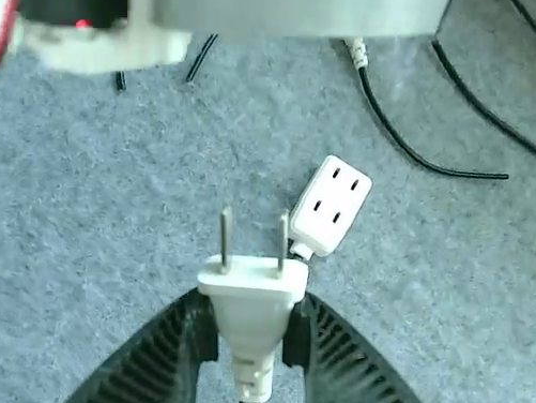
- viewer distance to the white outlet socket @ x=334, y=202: 0.256 metres
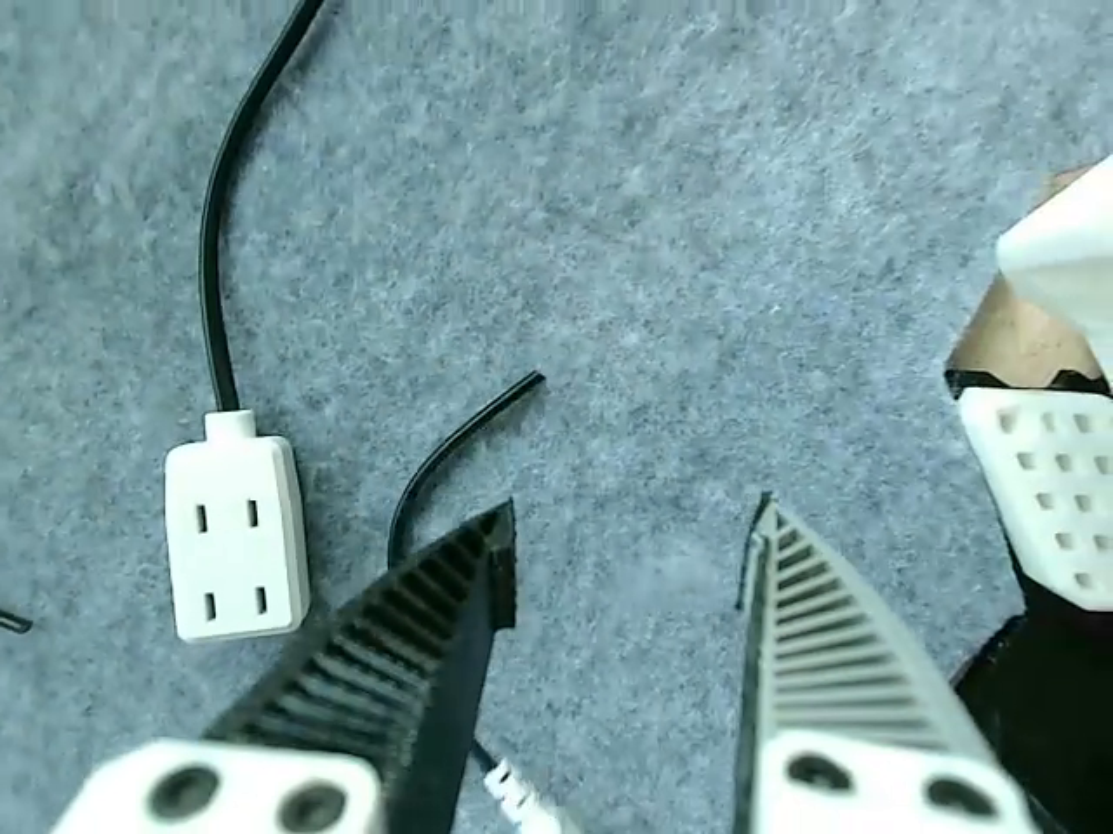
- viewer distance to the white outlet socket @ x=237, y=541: 0.193 metres
